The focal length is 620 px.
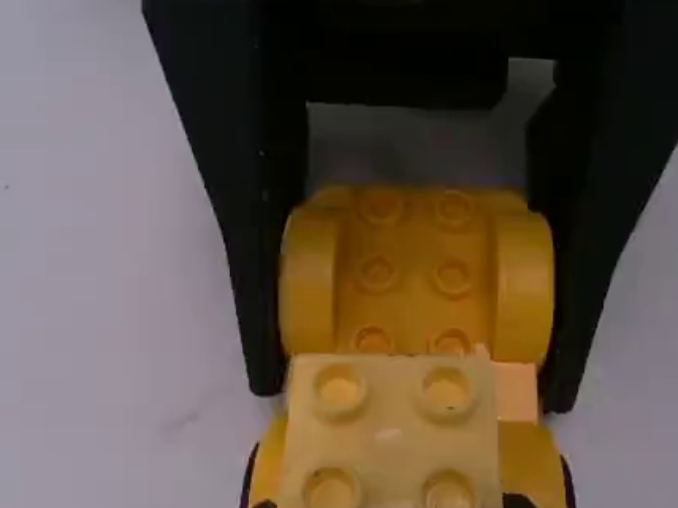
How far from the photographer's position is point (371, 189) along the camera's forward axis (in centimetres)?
13.7

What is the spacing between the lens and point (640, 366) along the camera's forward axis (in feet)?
0.463

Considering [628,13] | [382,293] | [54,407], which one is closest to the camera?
[628,13]

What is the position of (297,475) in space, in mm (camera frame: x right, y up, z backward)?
(-6, -30, -83)

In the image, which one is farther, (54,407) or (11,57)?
(11,57)

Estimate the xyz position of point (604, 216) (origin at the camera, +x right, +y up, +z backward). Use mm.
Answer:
(49, 7, -111)

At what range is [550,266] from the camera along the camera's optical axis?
0.118 metres

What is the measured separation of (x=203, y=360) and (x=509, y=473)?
8.1 cm

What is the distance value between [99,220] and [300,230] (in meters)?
0.075

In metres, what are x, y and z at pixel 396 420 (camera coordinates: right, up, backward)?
(0.008, -0.024, -0.087)

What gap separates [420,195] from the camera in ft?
0.444

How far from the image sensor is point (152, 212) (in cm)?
17.4

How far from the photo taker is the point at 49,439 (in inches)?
5.81

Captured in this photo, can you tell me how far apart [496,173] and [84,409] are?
0.122 metres

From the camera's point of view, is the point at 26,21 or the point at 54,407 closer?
the point at 54,407

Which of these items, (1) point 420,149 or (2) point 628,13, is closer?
(2) point 628,13

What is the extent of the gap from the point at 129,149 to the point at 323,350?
0.096 meters

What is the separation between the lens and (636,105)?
4.14 inches

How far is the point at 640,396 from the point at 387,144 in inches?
3.72

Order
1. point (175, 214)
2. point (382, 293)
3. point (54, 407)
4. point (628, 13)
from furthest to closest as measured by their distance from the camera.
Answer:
point (175, 214) > point (54, 407) > point (382, 293) > point (628, 13)

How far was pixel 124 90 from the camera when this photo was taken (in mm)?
195

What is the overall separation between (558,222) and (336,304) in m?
0.049

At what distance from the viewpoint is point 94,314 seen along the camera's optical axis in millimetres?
162
